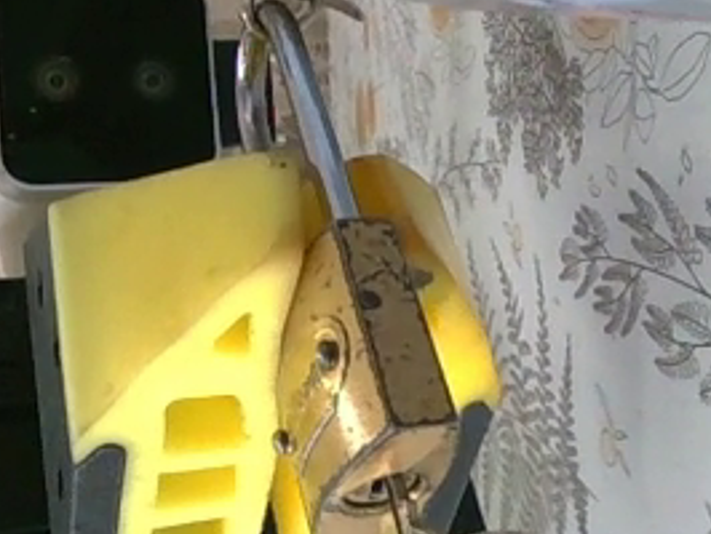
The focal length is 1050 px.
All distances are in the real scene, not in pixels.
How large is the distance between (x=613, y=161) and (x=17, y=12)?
11.8 cm

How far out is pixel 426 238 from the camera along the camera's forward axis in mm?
123

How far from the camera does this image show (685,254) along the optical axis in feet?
0.569

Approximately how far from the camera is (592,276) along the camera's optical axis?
222 millimetres

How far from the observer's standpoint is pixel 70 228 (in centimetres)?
13.1

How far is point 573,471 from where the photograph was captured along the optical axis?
0.796 feet

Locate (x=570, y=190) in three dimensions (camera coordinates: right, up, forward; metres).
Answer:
(0.048, 0.017, 0.229)

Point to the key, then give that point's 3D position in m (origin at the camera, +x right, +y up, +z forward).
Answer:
(412, 529), at (0.007, -0.030, 0.121)

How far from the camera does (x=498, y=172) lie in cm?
29.2

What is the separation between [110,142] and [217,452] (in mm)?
90

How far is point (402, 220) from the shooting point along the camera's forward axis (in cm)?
12.1

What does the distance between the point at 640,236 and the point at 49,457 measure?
0.110m

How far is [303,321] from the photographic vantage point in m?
0.117

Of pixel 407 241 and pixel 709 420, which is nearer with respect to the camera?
pixel 407 241

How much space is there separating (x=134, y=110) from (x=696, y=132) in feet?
0.345

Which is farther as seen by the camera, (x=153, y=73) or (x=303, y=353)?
(x=153, y=73)

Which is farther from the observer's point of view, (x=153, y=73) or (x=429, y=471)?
(x=153, y=73)

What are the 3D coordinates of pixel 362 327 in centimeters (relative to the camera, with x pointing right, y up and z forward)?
(0.1, -0.6, 10.7)

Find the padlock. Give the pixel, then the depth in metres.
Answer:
[367, 388], 0.105 metres
